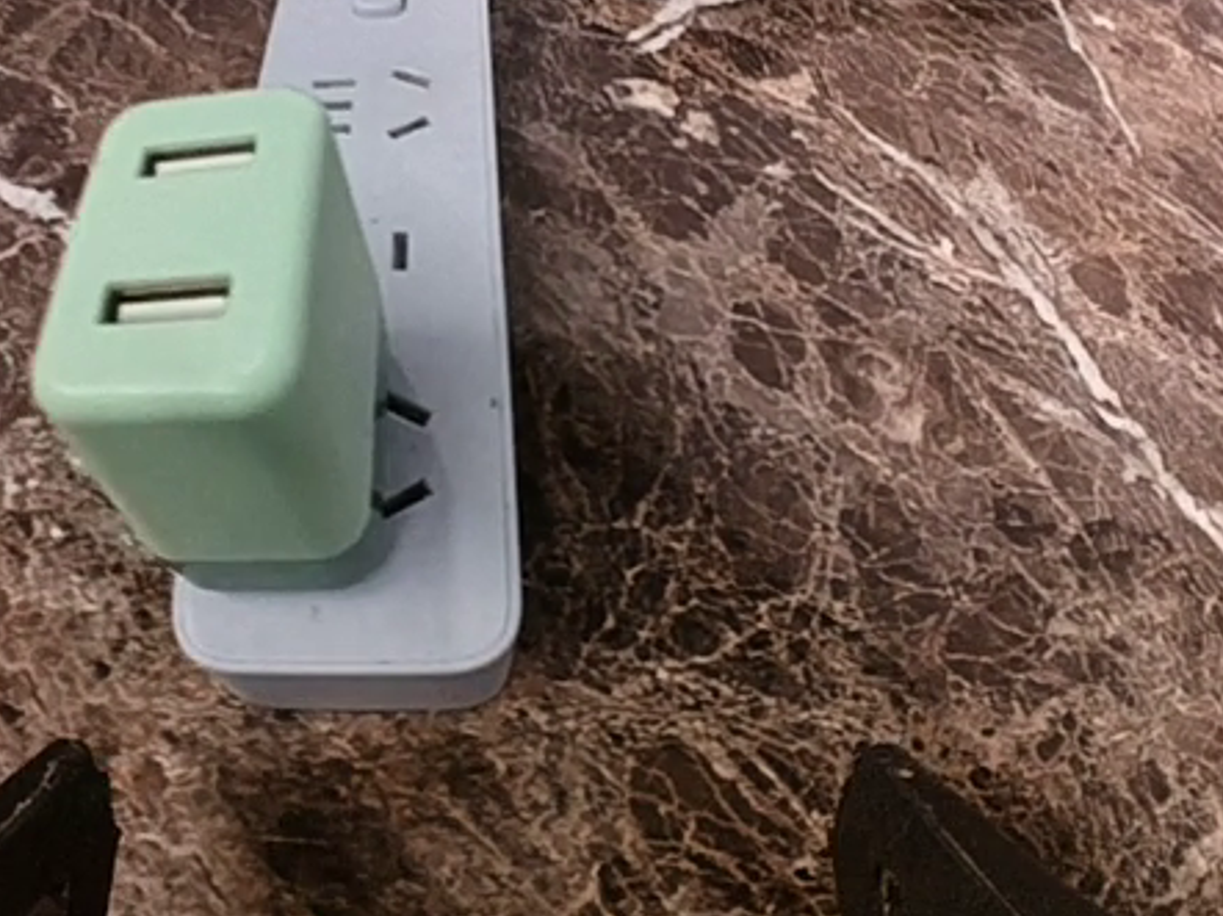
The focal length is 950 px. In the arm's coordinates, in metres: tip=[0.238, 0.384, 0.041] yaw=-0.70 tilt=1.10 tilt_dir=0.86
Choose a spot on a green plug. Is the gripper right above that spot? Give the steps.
Green plug: at (214, 316)
Spot straight below the gripper: (479, 840)
Error right in the picture ≈ -0.023 m
Error up in the picture ≈ 0.033 m
Picture right, in the arm's axes = (cos(yaw), sin(yaw)) = (cos(-0.70), sin(-0.70)) = (0.765, -0.644)
Picture up, in the arm's axes = (-sin(yaw), cos(yaw)) = (0.644, 0.765)
Move = error right · picture right + error up · picture up = -0.023 · (0.765, -0.644) + 0.033 · (0.644, 0.765) = (0.004, 0.040) m
New position = tip + move = (0.238, 0.384) + (0.004, 0.040) = (0.242, 0.424) m
Length of the move = √(0.004² + 0.040²) = 0.040 m
Lined up (within 0.02 m)? 0.040 ≥ 0.02, so no
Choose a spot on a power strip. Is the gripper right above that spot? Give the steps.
Power strip: at (380, 20)
Spot straight below the gripper: (479, 840)
Error right in the picture ≈ -0.018 m
Error up in the picture ≈ 0.141 m
Picture right, in the arm's axes = (cos(yaw), sin(yaw)) = (cos(-0.70), sin(-0.70)) = (0.765, -0.644)
Picture up, in the arm's axes = (-sin(yaw), cos(yaw)) = (0.644, 0.765)
Move = error right · picture right + error up · picture up = -0.018 · (0.765, -0.644) + 0.141 · (0.644, 0.765) = (0.077, 0.119) m
New position = tip + move = (0.238, 0.384) + (0.077, 0.119) = (0.315, 0.503) m
Length of the move = √(0.077² + 0.119²) = 0.142 m
Lined up (within 0.02 m)? 0.142 ≥ 0.02, so no
